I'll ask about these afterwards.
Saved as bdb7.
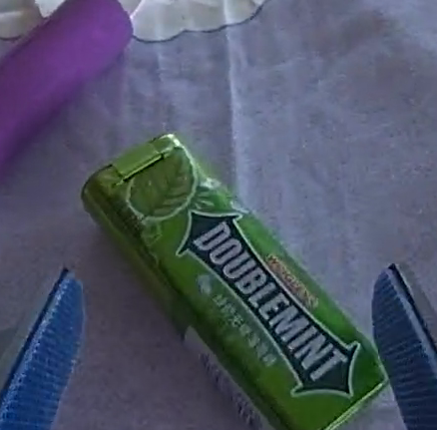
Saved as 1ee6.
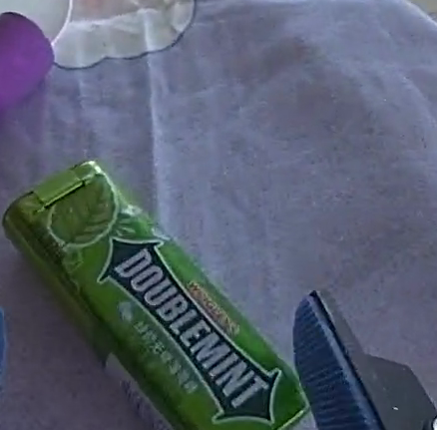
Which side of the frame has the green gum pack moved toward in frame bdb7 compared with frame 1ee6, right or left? right
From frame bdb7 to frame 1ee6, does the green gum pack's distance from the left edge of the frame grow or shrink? shrink
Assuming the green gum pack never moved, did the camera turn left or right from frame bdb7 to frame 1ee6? right
